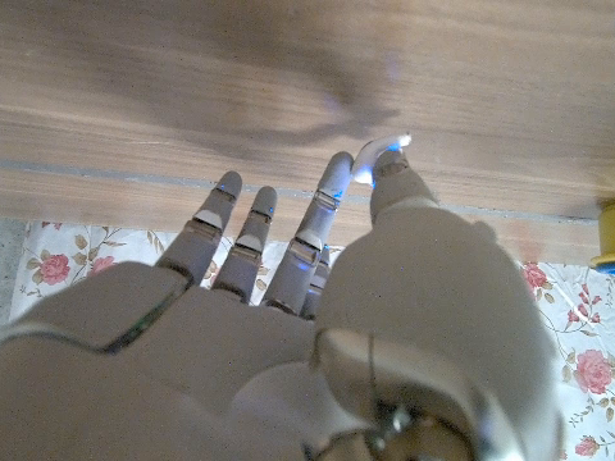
distance from the surface at (64, 242) to the surface at (537, 113) is roughly 62.1 cm
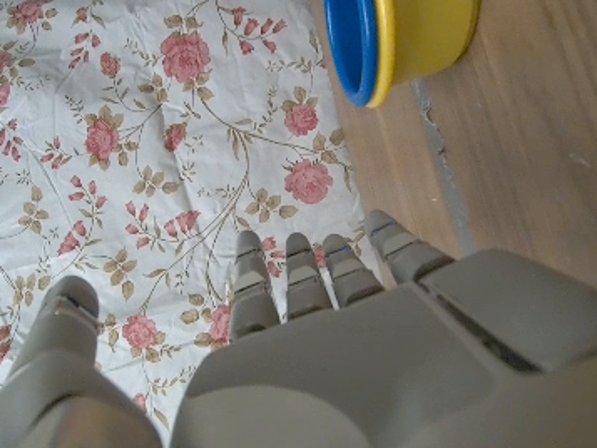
distance from the surface at (236, 157) to the surface at (447, 213) is roughly 34.8 cm
